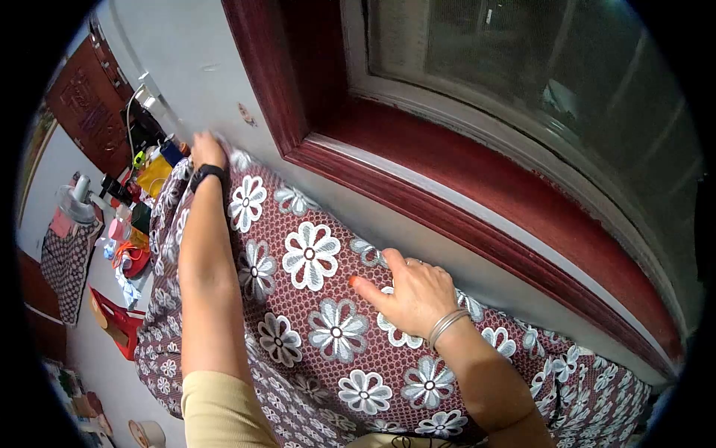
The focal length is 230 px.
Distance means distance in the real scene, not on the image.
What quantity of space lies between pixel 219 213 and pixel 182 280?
124mm

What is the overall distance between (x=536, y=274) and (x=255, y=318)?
0.368 metres

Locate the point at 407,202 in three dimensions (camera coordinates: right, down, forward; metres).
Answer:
(0.042, -0.028, 0.220)

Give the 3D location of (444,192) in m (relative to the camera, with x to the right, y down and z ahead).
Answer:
(0.070, -0.034, 0.191)

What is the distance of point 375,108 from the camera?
25.3 centimetres

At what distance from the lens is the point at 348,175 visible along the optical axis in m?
0.236

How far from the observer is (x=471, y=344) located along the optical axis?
210mm

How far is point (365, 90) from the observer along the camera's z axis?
0.235 m

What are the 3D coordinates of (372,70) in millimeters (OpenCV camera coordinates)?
(9, -180, 210)

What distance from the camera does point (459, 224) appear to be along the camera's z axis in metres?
0.199

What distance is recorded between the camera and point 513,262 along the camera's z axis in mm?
196

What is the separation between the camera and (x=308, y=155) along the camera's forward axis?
0.245 meters

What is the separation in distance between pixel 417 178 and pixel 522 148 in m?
0.122

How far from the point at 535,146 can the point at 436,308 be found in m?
0.200

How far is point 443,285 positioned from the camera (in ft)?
0.842

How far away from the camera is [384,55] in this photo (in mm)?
193
